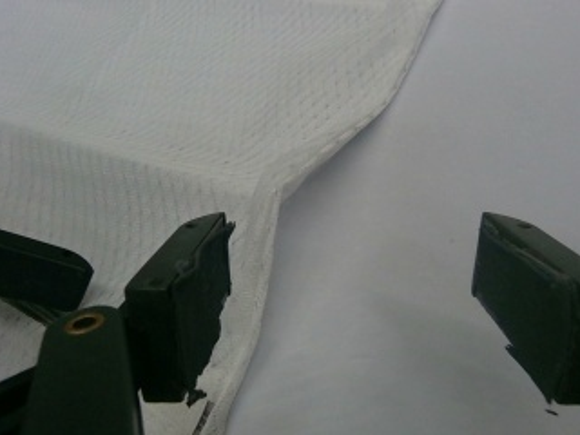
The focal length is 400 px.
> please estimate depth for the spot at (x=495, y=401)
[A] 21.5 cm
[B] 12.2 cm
[B] 12.2 cm
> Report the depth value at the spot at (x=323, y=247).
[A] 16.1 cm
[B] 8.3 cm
[A] 16.1 cm
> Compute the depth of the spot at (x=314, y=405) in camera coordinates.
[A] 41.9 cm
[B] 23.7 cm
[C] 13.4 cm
[C] 13.4 cm
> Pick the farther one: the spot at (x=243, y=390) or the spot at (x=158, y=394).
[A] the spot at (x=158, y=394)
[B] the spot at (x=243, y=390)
[B] the spot at (x=243, y=390)
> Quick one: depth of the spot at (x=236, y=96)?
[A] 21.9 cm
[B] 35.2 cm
[A] 21.9 cm
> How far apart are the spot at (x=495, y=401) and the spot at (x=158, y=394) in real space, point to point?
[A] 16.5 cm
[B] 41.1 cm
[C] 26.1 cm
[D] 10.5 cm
[D] 10.5 cm
